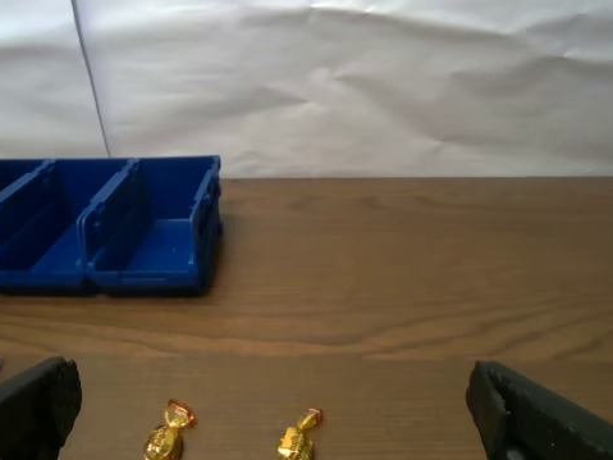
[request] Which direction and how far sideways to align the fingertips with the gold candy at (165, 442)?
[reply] Left: 70 mm
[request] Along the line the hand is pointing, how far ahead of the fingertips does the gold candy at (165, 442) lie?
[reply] 88 mm
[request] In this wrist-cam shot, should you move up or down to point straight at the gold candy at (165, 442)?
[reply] Down
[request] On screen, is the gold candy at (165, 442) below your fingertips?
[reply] Yes
